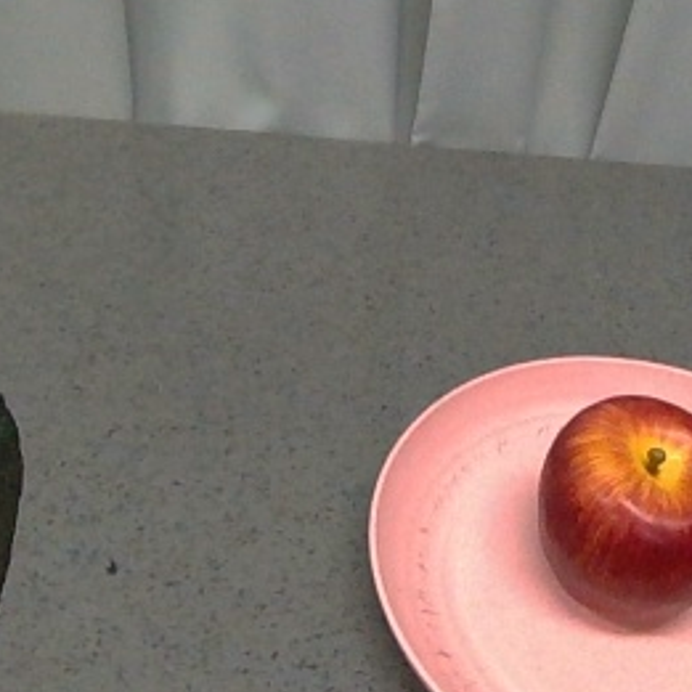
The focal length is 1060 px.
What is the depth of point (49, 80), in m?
0.75
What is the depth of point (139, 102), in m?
0.76
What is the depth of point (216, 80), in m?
0.74
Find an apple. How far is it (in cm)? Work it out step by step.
Position in the image: (640, 483)
Endpoints: (592, 610), (690, 414)
Size in pixels = √((690 − 592)² + (610 − 414)²) = 219 px
Actual size ≈ 8.3 cm
Depth = focal length × actual size / size in pixels = 1060 × 8.3 / 219 = 40.2 cm
